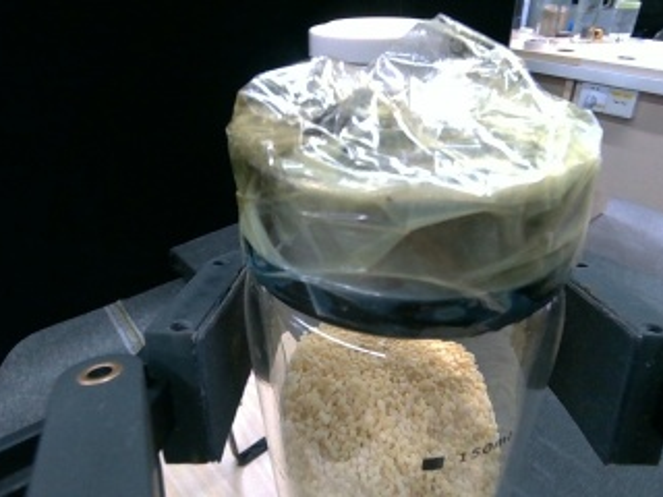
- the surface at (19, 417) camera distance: 119cm
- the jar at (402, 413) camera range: 6cm
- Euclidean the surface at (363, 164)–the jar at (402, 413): 3cm
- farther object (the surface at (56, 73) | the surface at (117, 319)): The surface at (117, 319)
